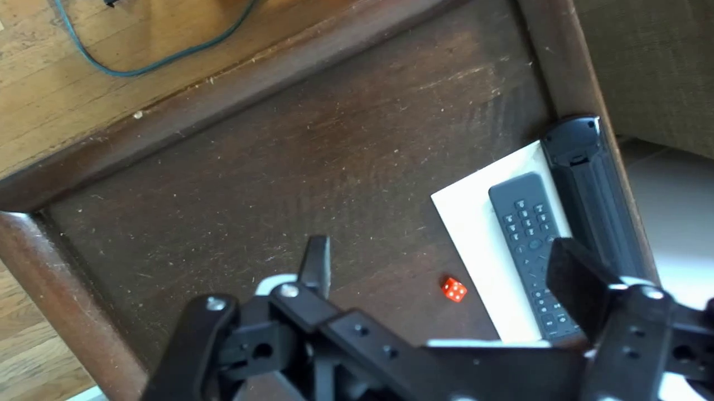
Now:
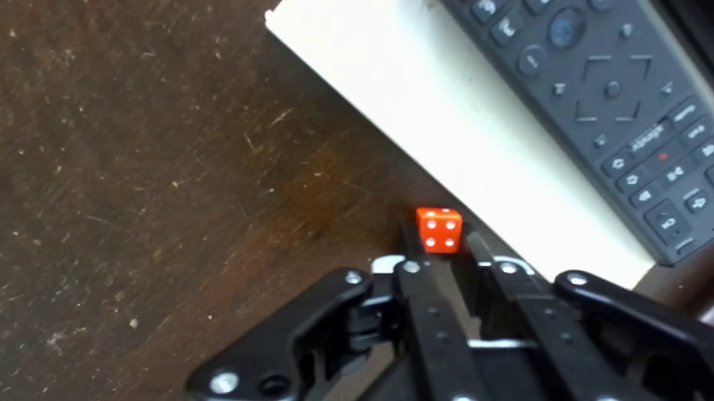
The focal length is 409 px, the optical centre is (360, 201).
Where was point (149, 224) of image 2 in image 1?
[354, 249]
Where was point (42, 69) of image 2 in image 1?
[346, 183]
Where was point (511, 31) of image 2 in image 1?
[517, 238]
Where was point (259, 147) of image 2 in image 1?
[407, 236]
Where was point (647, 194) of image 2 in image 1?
[545, 309]
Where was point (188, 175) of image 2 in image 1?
[377, 236]
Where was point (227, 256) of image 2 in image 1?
[376, 271]
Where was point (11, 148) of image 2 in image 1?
[321, 204]
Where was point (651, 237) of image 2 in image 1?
[541, 326]
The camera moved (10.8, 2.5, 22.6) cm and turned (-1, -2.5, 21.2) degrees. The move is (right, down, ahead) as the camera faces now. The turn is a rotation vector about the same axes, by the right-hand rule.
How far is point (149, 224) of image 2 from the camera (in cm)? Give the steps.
In image 1: (354, 249)
Lens distortion: small
Corrected for the turn = (354, 249) rotated by (1, 2.5, -21.2) degrees = (388, 238)
Disparity in x = 388 - 149 = 239 px
Pixels from centre = 388 - 360 = 28 px
Depth = (focal length × move right - pixels from centre × move ahead) / disparity = (409 × 10.8 - 28 × 22.6) / 239 = (4417.2 - 632.8) / 239 = 3784.4 / 239 = 15.8 cm
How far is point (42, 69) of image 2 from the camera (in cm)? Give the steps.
In image 1: (346, 183)
Lens distortion: small
Corrected for the turn = (346, 183) rotated by (1, 2.5, -21.2) degrees = (357, 179)
Disparity in x = 357 - 42 = 315 px
Pixels from centre = 357 - 360 = -3 px
Depth = (focal length × move right - pixels from centre × move ahead) / disparity = (409 × 10.8 - (-3) × 22.6) / 315 = (4417.2 - (-67.8)) / 315 = 4485 / 315 = 14.2 cm
